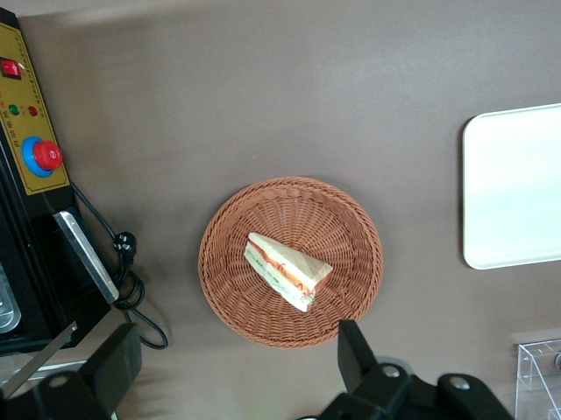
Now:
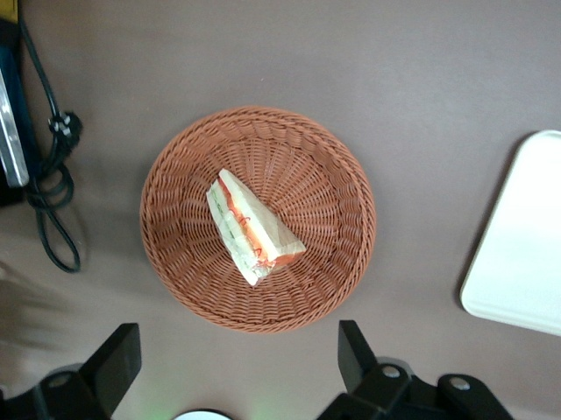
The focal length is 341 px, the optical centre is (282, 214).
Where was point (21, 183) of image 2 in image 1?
[116, 298]
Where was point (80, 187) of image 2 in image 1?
[147, 282]
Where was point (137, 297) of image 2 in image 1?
[218, 349]
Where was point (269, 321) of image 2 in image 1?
[325, 331]
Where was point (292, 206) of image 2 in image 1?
[310, 240]
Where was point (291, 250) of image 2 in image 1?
[322, 275]
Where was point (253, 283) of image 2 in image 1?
[305, 310]
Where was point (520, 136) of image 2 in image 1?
[461, 125]
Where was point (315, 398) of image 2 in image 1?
hidden
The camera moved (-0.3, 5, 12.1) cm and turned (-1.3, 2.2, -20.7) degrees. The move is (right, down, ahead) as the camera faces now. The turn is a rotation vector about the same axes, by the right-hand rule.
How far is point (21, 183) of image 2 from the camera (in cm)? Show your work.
Same point in image 1: (116, 298)
Lens distortion: small
Corrected for the turn = (116, 298) rotated by (1.3, -2.2, 20.7) degrees = (82, 224)
Shift in x = 82 - 21 = 61 px
Pixels from centre = 82 - 282 = -200 px
Depth = (focal length × move right - pixels from centre × move ahead) / shift = (341 × (-0.3) - (-200) × 12.1) / 61 = (-102.3 - (-2420)) / 61 = 2317.7 / 61 = 38.0 cm
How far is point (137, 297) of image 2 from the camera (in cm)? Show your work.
Same point in image 1: (218, 349)
Lens distortion: small
Corrected for the turn = (218, 349) rotated by (1.3, -2.2, 20.7) degrees = (163, 308)
Shift in x = 163 - 137 = 26 px
Pixels from centre = 163 - 282 = -119 px
Depth = (focal length × move right - pixels from centre × move ahead) / shift = (341 × (-0.3) - (-119) × 12.1) / 26 = (-102.3 - (-1439.9)) / 26 = 1337.6 / 26 = 51.4 cm
